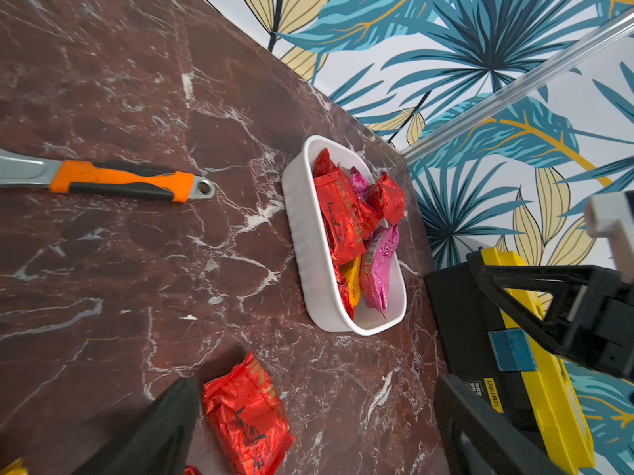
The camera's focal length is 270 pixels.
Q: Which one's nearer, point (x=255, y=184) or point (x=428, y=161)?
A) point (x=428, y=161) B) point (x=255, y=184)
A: B
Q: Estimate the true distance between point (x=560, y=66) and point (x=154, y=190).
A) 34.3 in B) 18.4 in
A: A
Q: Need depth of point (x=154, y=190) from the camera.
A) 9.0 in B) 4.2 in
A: A
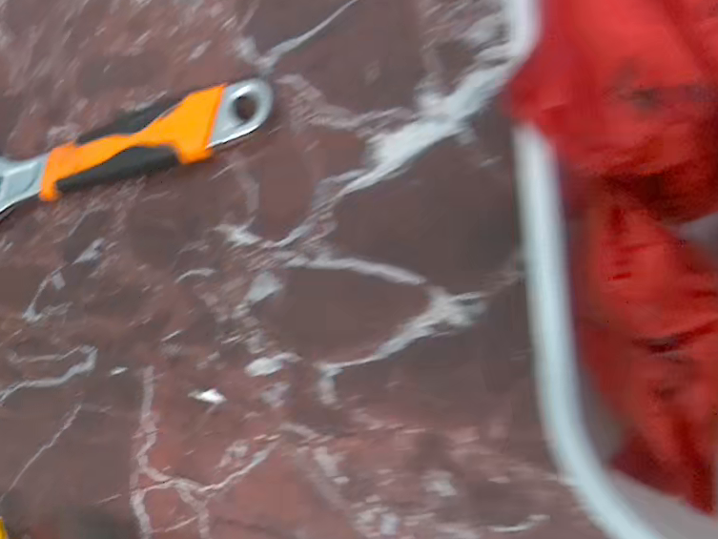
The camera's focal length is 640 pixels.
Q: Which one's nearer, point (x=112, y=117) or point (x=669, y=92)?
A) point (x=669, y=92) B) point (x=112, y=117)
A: A
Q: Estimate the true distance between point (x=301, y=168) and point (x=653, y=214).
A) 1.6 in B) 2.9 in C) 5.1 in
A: C
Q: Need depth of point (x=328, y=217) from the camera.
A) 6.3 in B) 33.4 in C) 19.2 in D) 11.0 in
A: D
